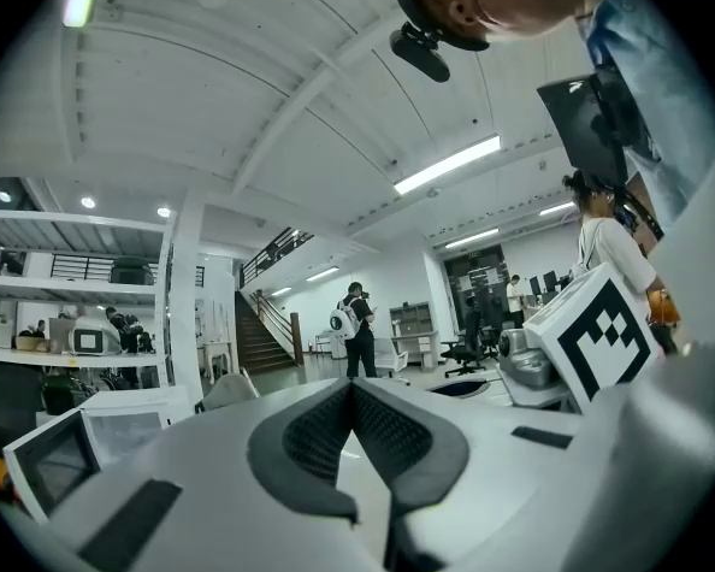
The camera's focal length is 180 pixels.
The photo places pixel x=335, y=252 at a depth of 4.36 m.
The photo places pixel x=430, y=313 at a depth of 3.43 m.
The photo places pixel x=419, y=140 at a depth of 1.62 m.
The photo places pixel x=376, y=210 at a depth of 2.89 m.
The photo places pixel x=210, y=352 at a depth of 2.57 m.
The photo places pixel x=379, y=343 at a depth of 2.69 m.
